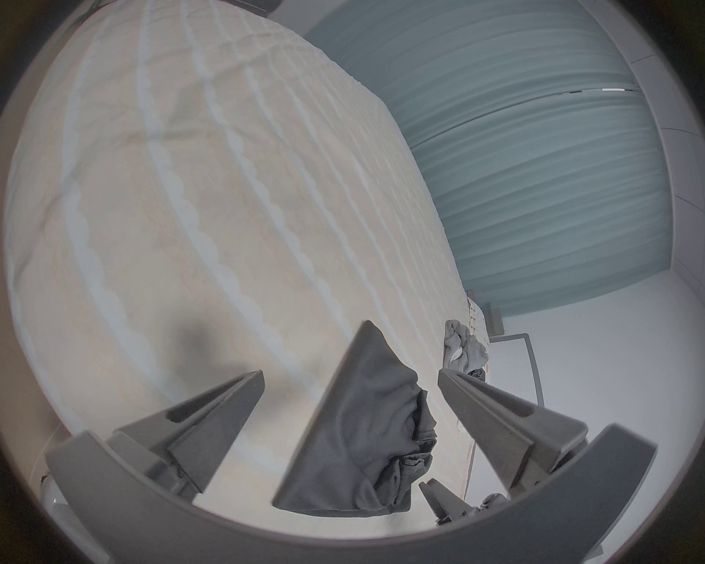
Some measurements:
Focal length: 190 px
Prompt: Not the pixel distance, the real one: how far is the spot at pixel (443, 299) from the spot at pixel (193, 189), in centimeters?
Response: 72.3 cm

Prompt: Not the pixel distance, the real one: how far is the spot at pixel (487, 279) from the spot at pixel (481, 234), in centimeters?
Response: 41.9 cm

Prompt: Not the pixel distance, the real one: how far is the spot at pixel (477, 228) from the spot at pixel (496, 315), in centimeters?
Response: 85.1 cm

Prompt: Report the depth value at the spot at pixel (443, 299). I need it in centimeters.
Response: 65.4 cm

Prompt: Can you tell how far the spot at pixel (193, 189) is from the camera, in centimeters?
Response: 11.3 cm

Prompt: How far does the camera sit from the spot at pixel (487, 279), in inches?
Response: 57.1 in

